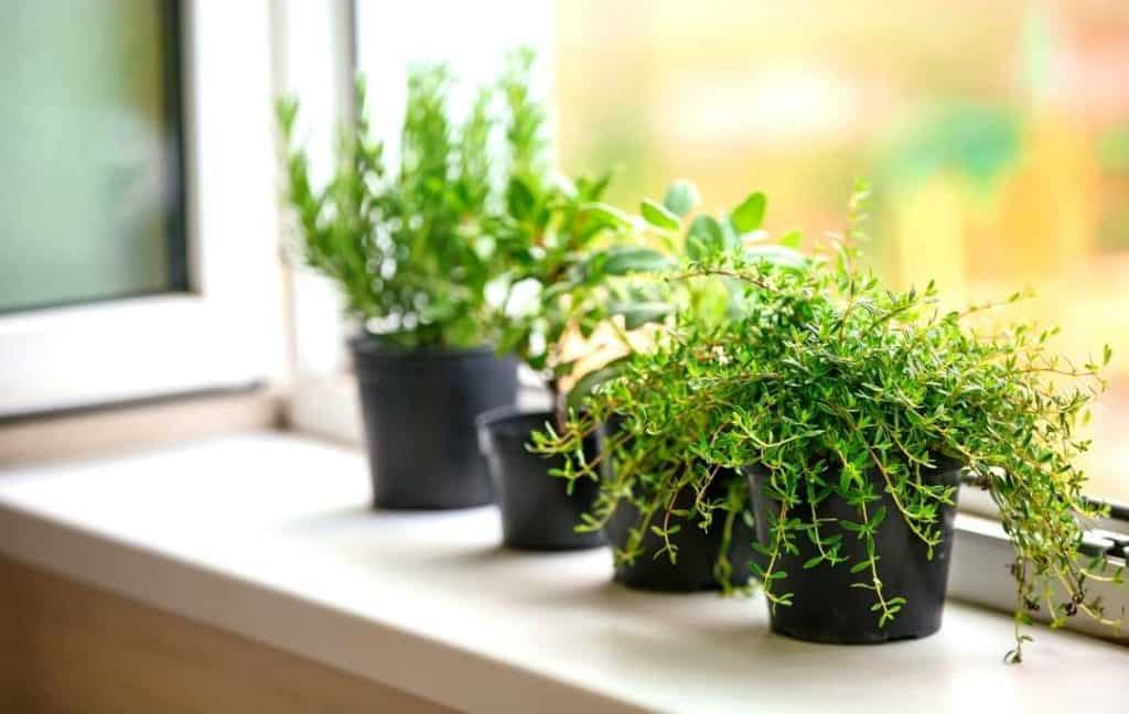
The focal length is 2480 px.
Distance of the pot rim near (394, 352) from the lens?
(1) 6ft
(2) 10ft
(3) 19ft
(4) 34ft
(1) 6ft
